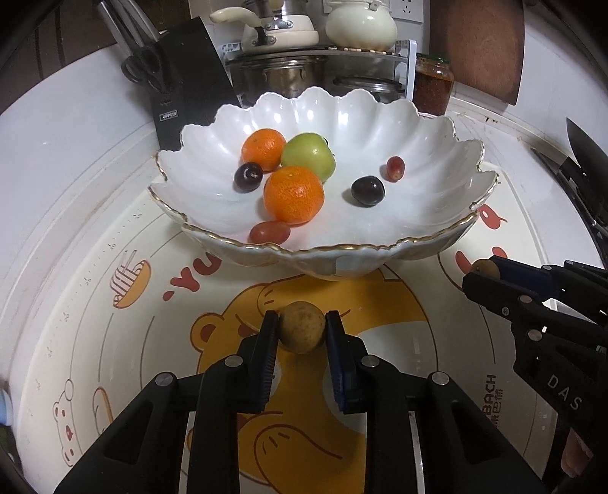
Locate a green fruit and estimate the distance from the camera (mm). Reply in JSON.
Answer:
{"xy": [309, 156], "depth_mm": 179}

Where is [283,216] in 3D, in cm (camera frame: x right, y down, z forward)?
(-1.2, -3.0, 16.3)

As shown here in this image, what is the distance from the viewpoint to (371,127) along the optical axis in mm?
252

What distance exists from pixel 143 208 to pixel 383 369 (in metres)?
0.291

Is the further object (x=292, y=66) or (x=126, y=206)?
(x=292, y=66)

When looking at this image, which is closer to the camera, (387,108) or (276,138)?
(276,138)

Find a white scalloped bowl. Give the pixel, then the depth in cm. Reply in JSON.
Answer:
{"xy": [437, 133], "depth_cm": 19.4}

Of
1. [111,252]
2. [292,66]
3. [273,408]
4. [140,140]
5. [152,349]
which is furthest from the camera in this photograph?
[292,66]

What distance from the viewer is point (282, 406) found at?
0.359 feet

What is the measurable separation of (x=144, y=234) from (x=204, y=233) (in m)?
0.168

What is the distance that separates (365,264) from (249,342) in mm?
58

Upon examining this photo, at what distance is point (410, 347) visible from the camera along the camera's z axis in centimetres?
12.4

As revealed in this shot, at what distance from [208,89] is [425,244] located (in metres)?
0.398

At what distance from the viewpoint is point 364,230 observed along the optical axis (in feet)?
0.563

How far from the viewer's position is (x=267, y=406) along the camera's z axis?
0.359ft

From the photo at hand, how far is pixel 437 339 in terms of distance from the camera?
124 mm

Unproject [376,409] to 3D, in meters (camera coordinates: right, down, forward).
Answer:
(0.021, 0.042, 0.053)

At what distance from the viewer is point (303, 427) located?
0.332 ft

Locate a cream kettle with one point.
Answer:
(361, 26)

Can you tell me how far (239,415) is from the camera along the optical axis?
106 mm

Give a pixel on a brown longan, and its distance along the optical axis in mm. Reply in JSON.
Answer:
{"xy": [301, 327], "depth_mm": 105}

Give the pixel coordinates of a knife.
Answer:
[586,152]
